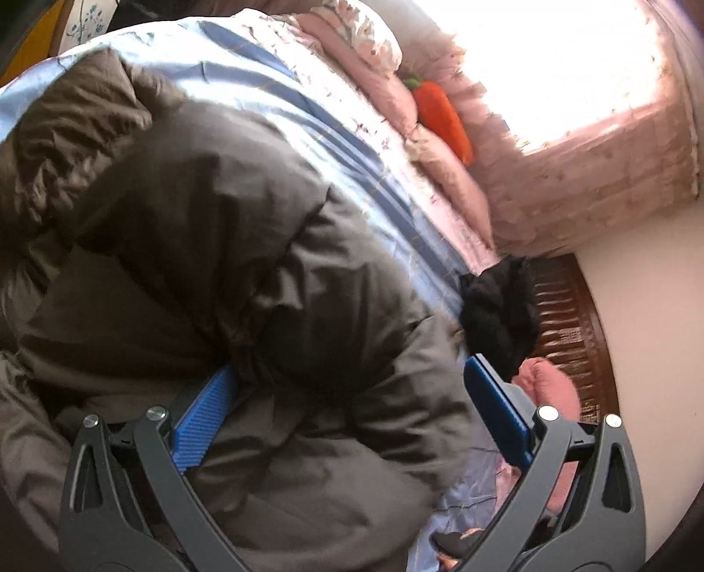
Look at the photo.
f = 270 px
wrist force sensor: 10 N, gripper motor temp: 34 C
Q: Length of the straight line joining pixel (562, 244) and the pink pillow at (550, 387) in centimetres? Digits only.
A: 126.1
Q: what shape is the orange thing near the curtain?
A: It's long and rounded, like a carrot.
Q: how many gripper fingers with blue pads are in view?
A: two
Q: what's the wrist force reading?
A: The wrist force sensor reads 10 N.
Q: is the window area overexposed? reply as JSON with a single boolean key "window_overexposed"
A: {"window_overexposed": true}
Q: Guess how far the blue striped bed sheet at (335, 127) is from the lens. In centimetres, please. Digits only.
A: 51.0
